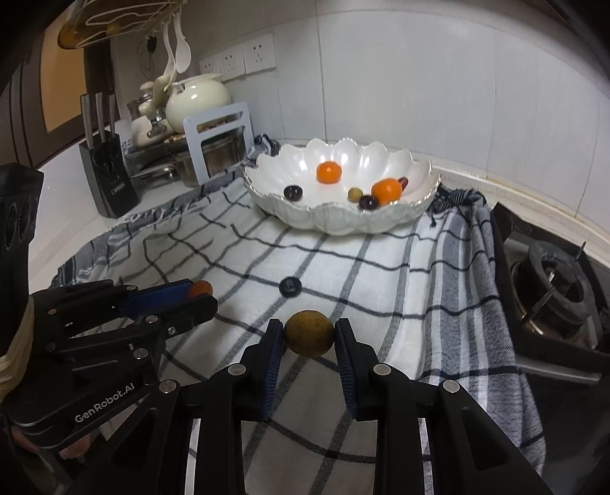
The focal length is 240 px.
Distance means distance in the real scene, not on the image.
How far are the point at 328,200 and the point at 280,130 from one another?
27.5 centimetres

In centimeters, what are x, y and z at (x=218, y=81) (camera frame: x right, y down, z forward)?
(-20.5, -40.8, 38.6)

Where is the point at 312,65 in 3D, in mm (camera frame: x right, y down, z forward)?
(7, -398, 353)

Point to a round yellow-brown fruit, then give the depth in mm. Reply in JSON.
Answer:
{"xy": [308, 333], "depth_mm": 113}

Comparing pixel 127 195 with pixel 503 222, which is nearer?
pixel 503 222

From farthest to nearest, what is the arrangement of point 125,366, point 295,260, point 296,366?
point 295,260 > point 296,366 > point 125,366

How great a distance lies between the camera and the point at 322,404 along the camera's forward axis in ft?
0.480

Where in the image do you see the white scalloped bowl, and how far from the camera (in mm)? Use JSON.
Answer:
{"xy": [419, 168], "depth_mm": 330}

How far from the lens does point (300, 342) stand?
0.371 feet

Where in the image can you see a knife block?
(107, 171)

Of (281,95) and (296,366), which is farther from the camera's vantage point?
(281,95)

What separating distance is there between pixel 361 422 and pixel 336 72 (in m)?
0.528

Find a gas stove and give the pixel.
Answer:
(552, 282)

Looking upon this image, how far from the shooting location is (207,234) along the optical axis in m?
0.326

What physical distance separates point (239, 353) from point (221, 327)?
3.5cm

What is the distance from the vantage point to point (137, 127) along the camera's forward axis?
0.421 meters

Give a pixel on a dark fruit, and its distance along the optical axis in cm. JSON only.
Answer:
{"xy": [290, 286], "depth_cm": 22.2}

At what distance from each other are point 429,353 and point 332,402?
82mm

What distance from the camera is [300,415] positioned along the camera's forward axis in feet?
0.462

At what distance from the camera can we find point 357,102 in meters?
0.374

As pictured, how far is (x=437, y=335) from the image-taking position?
0.163m

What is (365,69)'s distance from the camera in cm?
31.9
